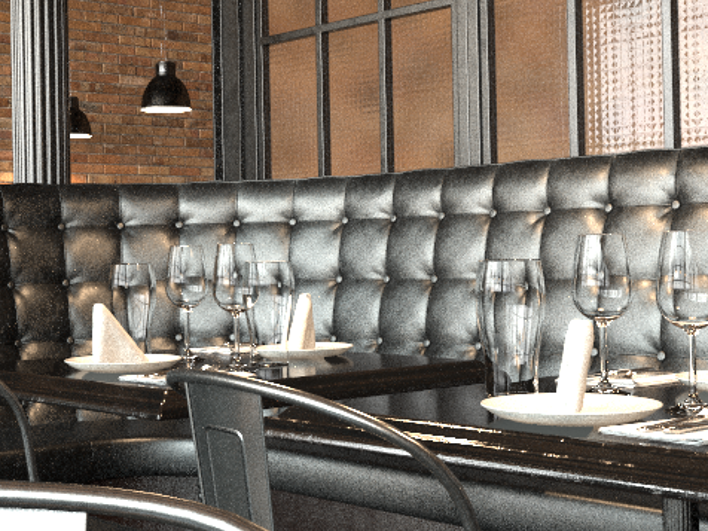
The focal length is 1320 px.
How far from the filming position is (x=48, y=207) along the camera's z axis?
392 centimetres

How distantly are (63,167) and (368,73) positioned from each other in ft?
3.59

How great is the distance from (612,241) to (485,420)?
0.41 metres

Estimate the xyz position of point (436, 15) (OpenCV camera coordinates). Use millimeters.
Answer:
(261, -797, 4230)

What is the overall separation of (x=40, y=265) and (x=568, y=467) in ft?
8.60

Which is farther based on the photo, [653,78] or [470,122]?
[470,122]

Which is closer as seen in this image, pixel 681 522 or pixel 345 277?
pixel 681 522

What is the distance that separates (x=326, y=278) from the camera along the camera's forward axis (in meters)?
3.85

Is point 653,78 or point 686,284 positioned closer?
point 686,284

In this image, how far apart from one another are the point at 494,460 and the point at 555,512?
3.47ft

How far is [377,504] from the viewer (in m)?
2.98

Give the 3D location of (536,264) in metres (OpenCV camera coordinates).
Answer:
(0.27, 0.00, 2.01)

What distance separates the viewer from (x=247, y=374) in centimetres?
240

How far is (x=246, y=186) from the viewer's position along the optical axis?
13.2ft

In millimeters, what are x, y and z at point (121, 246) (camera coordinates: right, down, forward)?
(-710, -59, 3980)

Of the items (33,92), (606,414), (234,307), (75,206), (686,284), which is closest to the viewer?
(606,414)

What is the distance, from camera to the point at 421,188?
12.0 feet

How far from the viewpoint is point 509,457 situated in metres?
1.60

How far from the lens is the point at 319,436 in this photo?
6.04 ft

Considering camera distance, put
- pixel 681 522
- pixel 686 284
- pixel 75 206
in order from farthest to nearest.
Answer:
pixel 75 206
pixel 681 522
pixel 686 284

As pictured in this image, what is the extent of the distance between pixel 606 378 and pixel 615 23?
1929 millimetres

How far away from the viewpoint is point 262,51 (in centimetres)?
484

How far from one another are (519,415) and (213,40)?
11.7ft
